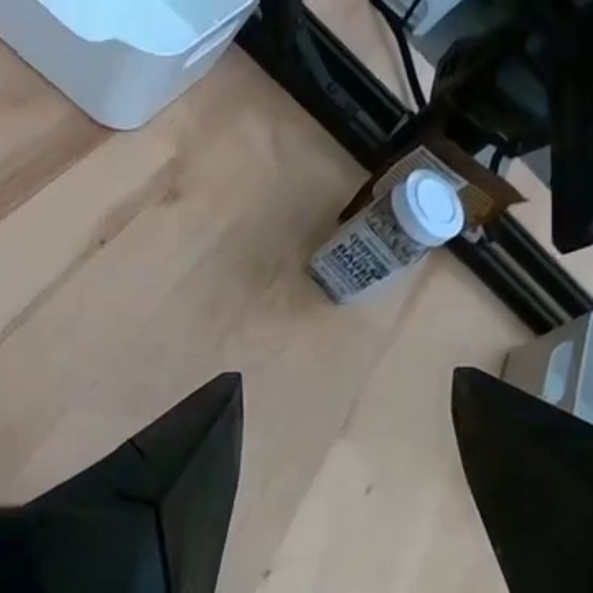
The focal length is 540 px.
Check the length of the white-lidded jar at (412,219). 0.111 m.
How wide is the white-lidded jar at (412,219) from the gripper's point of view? 0.043 m.
